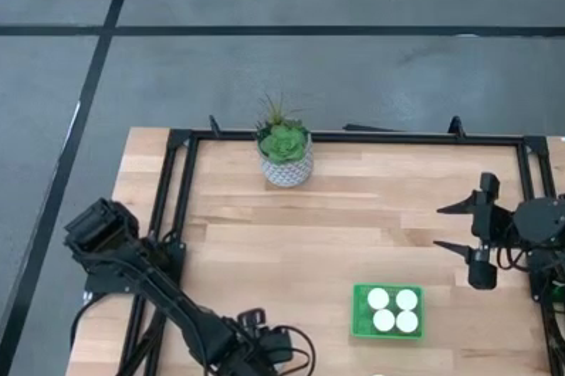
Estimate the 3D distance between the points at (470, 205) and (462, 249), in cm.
7.3
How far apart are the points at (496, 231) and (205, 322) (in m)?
0.46
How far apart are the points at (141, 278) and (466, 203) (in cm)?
51.6
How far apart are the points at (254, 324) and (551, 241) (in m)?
0.55
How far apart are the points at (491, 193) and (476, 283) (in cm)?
14.6
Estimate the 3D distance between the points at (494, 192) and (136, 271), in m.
0.56
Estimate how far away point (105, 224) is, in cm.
67.2
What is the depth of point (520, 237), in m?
0.68
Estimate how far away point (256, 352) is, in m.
0.81
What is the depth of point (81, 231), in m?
0.66
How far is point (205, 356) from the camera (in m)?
0.69
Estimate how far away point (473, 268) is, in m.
0.70
